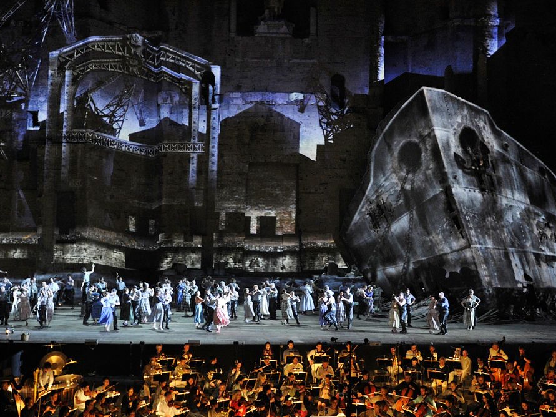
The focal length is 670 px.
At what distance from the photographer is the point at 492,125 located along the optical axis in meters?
19.1

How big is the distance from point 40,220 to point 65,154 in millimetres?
2789

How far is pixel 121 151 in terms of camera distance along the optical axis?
91.9 feet

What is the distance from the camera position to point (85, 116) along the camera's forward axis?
26919 mm

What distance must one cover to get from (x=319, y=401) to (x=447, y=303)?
773cm

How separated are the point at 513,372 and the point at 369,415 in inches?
105

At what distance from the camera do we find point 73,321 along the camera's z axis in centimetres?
1767

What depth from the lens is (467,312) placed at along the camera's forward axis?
1594cm

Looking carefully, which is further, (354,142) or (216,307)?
(354,142)

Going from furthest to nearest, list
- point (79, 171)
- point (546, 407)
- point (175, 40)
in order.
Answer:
point (175, 40), point (79, 171), point (546, 407)

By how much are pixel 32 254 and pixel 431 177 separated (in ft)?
53.5

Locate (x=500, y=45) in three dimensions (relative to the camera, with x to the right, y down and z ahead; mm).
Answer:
(10215, -7482, 30465)

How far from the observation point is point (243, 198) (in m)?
29.1

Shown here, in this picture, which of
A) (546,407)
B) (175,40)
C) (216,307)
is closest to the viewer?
(546,407)

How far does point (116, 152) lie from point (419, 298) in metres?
14.6

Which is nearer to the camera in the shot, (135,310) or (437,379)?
(437,379)

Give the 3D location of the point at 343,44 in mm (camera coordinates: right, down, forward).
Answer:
(3008, -7518, 30575)

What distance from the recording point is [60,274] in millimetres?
24888

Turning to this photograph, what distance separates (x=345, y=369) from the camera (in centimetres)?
1031

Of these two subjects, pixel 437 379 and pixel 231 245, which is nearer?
pixel 437 379

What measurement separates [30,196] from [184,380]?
19.1 m

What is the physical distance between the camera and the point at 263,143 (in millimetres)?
29588

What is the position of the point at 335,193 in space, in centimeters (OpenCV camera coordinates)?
(253, -67, 2934)
